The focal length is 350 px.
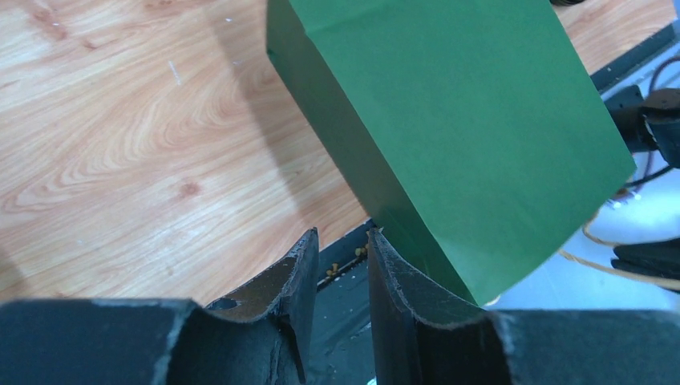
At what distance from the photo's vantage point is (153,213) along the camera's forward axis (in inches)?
11.94

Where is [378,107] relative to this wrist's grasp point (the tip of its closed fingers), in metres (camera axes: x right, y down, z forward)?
(0.024, -0.078, 0.086)

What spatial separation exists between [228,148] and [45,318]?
307 millimetres

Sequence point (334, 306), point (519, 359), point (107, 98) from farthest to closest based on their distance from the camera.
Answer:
point (334, 306) > point (107, 98) > point (519, 359)

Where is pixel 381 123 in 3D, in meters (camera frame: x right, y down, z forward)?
(0.024, -0.049, 0.235)

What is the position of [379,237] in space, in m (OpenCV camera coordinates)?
(0.013, 0.016, 0.132)

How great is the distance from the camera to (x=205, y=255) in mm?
319

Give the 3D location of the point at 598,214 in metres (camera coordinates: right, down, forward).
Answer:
(0.365, 0.027, 0.497)

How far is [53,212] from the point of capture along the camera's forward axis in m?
0.279

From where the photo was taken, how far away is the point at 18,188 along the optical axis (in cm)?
27.1

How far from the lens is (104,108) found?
28.9 cm

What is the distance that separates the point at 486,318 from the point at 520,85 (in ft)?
0.928

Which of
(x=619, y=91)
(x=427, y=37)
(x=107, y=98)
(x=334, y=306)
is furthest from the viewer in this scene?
(x=619, y=91)

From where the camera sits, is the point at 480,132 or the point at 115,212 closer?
the point at 480,132

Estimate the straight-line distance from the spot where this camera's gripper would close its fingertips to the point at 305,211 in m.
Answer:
0.204

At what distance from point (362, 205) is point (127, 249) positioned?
221 mm

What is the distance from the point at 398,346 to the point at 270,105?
305 mm

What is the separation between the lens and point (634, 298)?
523 mm

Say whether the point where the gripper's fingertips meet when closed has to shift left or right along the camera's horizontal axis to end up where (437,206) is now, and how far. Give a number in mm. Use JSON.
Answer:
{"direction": "right", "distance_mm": 64}

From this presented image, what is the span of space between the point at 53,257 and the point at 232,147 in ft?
0.556

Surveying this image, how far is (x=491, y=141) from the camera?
0.844 ft

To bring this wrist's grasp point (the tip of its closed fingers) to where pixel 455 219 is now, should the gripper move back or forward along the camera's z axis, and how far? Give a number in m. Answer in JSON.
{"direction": "forward", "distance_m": 0.091}

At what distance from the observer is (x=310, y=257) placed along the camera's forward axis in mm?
112

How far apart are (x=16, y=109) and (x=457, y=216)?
348 millimetres

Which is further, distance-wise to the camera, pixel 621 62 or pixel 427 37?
pixel 621 62

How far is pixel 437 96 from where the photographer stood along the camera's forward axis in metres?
0.250

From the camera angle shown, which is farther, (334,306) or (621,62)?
(621,62)
